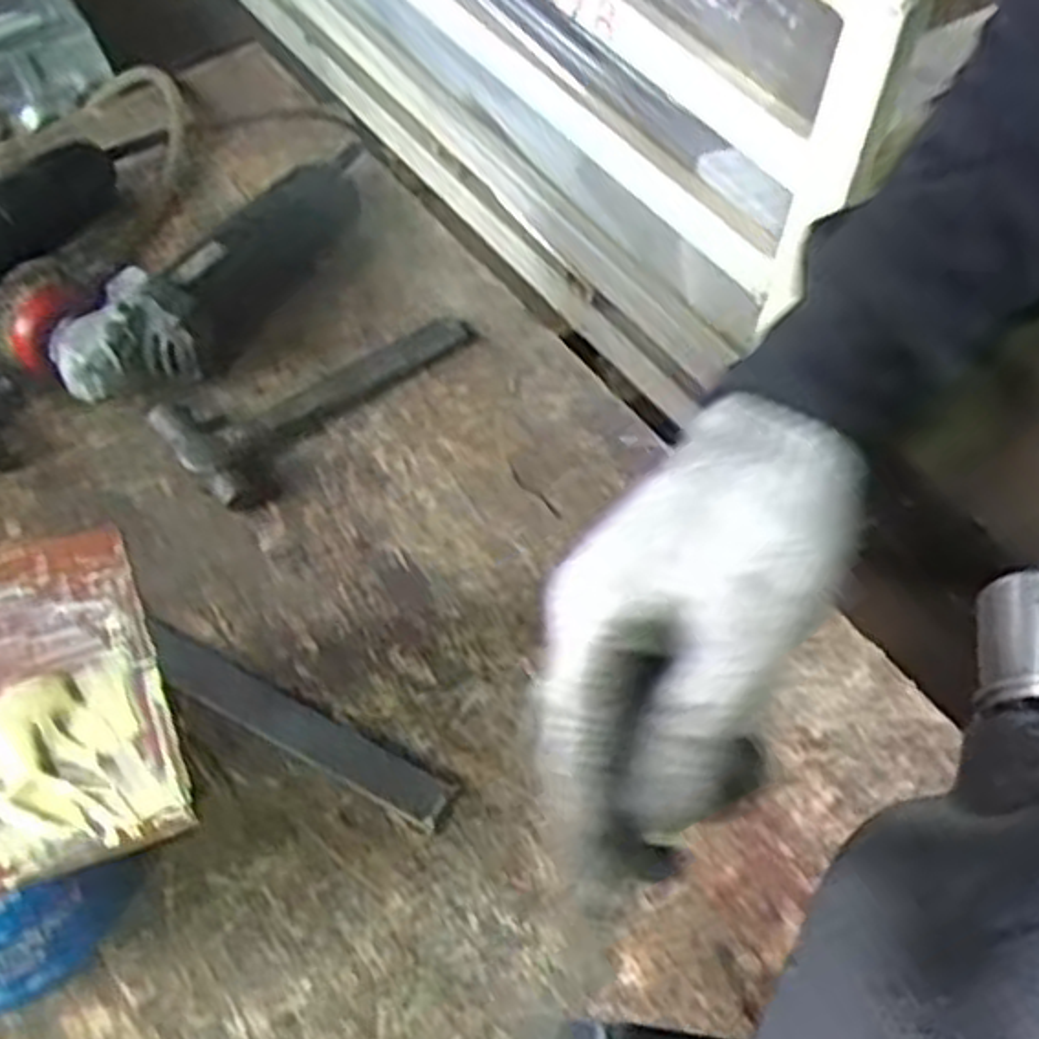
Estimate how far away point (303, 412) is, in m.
0.846
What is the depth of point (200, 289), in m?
0.861
